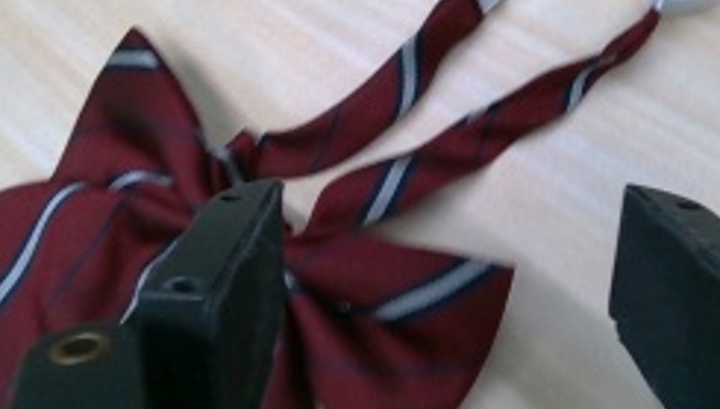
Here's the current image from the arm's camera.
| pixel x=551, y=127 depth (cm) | 16.7 |
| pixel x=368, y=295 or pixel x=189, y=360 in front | pixel x=189, y=360 |
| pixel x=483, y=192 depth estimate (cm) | 16.6 |
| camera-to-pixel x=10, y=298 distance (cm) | 17.2 |
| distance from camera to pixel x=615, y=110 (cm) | 16.5 |
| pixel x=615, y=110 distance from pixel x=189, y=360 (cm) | 13.5 |
